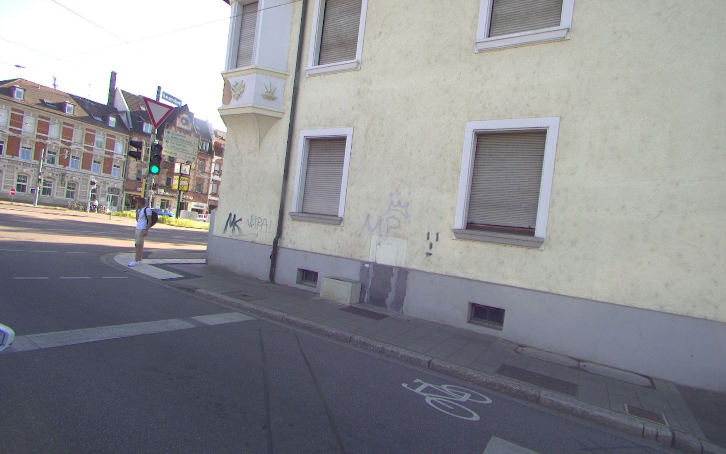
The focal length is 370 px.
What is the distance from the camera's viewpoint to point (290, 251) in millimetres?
8815

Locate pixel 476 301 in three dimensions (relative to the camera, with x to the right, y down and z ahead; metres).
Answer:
(1.95, 1.08, 6.51)

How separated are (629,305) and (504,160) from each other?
289 cm

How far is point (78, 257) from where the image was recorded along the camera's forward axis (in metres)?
9.83

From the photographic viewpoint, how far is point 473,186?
22.5ft

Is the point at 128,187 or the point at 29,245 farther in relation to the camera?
the point at 128,187

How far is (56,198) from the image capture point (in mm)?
47836

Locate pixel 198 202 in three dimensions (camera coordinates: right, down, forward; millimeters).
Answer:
(-28832, -5827, 64858)

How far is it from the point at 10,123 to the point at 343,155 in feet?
180

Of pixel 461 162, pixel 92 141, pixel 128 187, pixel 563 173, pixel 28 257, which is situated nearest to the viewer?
pixel 563 173

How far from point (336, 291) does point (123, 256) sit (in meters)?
7.38

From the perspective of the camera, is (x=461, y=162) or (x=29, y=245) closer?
(x=461, y=162)

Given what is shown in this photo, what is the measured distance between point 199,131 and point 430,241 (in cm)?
6925

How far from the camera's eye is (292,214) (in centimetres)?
874

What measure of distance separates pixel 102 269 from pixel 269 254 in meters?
3.75

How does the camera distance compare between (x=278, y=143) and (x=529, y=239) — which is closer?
(x=529, y=239)

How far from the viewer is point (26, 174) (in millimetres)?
45162

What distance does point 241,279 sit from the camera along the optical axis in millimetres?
9095

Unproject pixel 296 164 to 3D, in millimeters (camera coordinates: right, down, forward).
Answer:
(-1629, -1666, 8929)

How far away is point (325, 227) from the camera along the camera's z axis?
27.6 feet

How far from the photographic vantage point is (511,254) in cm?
633

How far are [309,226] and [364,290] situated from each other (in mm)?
2041

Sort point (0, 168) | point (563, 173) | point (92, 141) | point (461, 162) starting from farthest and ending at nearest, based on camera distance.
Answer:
point (92, 141) > point (0, 168) > point (461, 162) > point (563, 173)
